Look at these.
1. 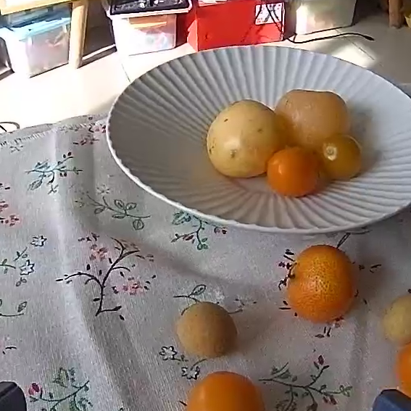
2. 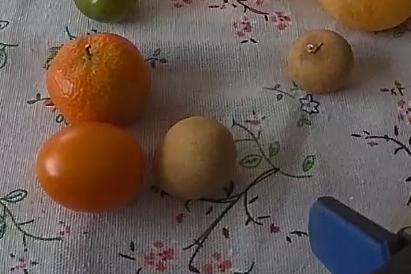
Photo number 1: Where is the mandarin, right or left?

Right.

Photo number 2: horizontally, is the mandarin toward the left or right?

Left.

